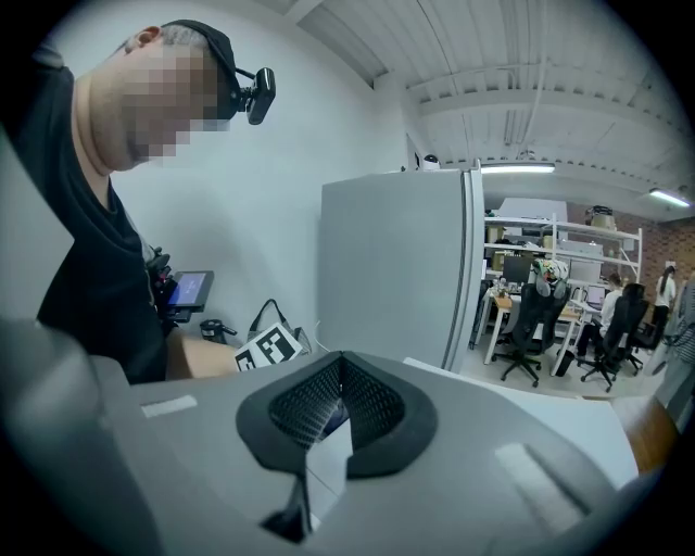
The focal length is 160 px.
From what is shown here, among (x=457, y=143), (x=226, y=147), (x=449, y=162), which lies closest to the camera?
(x=226, y=147)

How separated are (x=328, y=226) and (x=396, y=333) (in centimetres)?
44.7

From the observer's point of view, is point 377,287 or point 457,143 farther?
point 457,143

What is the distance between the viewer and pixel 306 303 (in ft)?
2.45

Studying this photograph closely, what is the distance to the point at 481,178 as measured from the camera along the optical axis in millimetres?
341

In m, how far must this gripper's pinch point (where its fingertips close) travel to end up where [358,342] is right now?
0.53

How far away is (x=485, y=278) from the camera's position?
6.721 ft

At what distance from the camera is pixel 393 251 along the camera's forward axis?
491 mm

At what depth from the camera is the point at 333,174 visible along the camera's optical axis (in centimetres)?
79.6

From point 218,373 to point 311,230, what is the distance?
25.26 inches

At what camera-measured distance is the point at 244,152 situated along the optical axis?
1.501 ft

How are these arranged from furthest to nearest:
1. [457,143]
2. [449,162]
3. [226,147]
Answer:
[449,162] > [457,143] > [226,147]

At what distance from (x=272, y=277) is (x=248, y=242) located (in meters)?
0.16

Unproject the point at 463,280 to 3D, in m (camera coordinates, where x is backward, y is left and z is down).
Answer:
(-0.403, -0.320, 0.027)

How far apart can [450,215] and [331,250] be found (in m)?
0.40

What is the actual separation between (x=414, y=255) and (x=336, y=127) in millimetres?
867

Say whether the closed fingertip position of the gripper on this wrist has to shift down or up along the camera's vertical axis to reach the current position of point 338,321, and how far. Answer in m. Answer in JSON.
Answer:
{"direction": "down", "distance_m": 0.143}

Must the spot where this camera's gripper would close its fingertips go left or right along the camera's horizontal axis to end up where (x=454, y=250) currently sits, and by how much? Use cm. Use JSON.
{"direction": "right", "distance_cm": 30.2}

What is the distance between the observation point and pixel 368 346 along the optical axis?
0.57 m

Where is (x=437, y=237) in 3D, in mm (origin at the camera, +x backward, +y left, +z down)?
(-427, -252, -96)

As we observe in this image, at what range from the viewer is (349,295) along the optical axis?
581 millimetres

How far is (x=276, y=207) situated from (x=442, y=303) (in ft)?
2.20

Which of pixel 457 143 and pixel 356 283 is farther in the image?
pixel 457 143

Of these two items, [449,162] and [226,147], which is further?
[449,162]

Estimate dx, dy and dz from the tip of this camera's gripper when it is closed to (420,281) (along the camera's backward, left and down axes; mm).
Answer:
(-357, -223, -21)

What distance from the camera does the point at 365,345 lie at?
1.890 ft

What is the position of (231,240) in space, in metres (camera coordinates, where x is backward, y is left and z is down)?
(-0.481, 0.390, -0.103)
